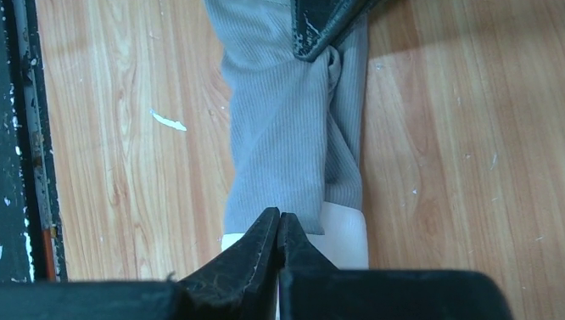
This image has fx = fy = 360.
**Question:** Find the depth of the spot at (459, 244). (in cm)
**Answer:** around 18 cm

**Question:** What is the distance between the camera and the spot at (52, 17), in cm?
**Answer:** around 29 cm

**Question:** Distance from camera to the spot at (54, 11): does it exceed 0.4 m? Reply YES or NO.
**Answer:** NO

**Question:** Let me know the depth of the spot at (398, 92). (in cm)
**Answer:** around 19 cm

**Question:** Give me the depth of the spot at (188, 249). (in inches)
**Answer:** around 9 in

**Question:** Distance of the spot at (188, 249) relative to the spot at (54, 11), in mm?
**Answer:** around 216 mm

